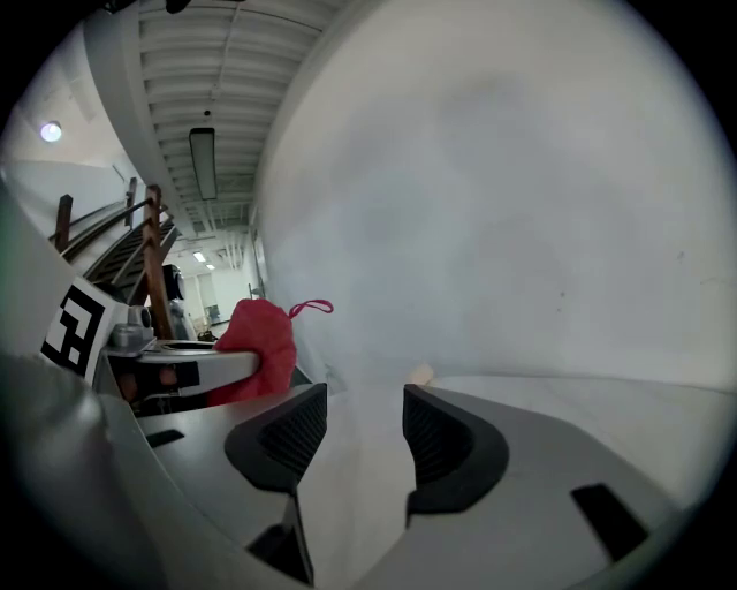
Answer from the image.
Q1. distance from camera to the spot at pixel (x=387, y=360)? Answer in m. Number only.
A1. 0.587

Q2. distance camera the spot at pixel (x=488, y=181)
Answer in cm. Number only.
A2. 25.6

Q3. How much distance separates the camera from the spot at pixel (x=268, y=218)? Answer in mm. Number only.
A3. 1555

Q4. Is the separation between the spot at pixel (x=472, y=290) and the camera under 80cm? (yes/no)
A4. yes

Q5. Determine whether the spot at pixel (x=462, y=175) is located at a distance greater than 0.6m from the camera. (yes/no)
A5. no

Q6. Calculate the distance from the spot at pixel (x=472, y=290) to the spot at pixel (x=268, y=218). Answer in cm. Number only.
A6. 191.6

